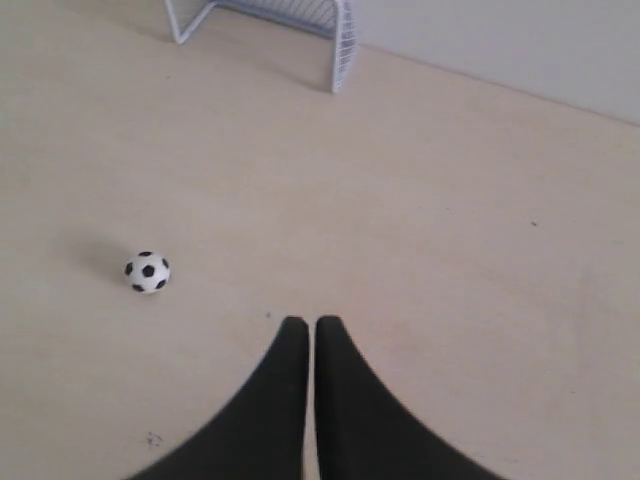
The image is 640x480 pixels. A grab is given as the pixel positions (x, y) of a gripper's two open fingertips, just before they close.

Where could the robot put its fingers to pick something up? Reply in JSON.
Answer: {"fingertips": [[122, 297], [180, 262]]}

